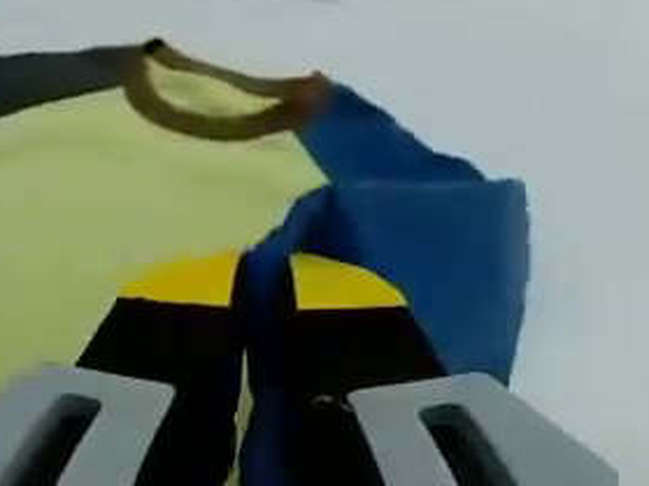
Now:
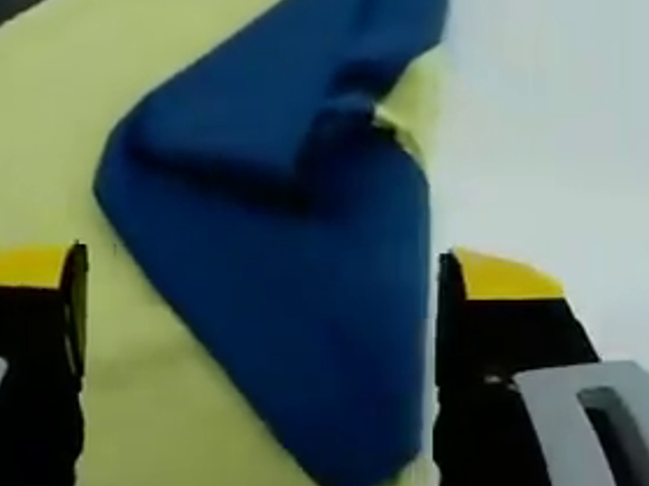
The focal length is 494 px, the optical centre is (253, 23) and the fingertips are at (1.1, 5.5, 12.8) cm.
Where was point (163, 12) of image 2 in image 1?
[100, 190]
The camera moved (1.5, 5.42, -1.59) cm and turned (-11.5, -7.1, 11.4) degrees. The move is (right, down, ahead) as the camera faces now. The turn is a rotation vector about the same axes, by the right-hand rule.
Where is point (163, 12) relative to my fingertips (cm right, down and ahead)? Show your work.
Same point in image 1: (100, 190)
Lens distortion: too large to triangulate
Estimated depth ≈ 27.9 cm
Right of the camera = (x - centre x) * depth / focal length = (163 - 253) * 27.9 / 494 = -5.1 cm
Down from the camera = (y - centre y) * depth / focal length = (12 - 23) * 27.9 / 494 = -0.6 cm
From the fingertips = (right, down, depth) - fingertips = (-5.1, -0.6, 27.9) - (1.1, 5.5, 12.8) = (-6.2, -6.1, 15.1) cm
Would closing now pinch that exact spot? no
